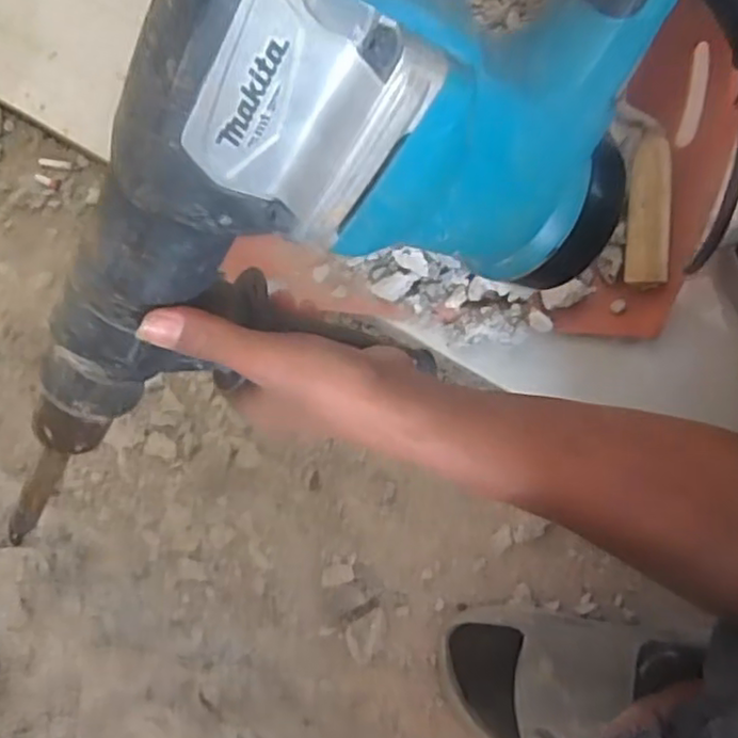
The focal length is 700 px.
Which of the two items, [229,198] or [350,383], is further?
[350,383]

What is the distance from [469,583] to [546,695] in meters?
0.12

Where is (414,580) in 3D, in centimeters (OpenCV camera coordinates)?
(3.9, 18.0, 58.7)

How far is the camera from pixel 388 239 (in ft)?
1.00

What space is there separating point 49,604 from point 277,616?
0.615 feet

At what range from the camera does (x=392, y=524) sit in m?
0.60

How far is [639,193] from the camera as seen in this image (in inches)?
22.85

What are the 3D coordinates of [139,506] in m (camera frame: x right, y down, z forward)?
(-0.197, 0.118, 0.597)

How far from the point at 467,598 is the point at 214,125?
1.499 ft

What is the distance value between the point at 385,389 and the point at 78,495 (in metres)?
0.38

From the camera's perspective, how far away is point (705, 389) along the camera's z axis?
61.8 centimetres

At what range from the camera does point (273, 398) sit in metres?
0.35

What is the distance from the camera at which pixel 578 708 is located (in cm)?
48.1

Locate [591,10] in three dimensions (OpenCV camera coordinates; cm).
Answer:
(8.8, -14.2, 27.7)

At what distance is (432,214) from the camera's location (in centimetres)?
30.3

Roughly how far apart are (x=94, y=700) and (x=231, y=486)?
253 mm

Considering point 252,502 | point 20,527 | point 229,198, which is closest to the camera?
point 229,198

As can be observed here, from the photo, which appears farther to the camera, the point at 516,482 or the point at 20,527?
the point at 20,527

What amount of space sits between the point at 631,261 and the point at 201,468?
0.41m

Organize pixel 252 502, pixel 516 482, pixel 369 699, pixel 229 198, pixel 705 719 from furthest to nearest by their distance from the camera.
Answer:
pixel 252 502, pixel 369 699, pixel 516 482, pixel 229 198, pixel 705 719

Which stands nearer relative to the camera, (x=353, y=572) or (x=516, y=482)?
(x=516, y=482)

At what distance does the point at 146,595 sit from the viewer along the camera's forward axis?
0.56m

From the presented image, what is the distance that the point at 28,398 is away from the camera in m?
0.63
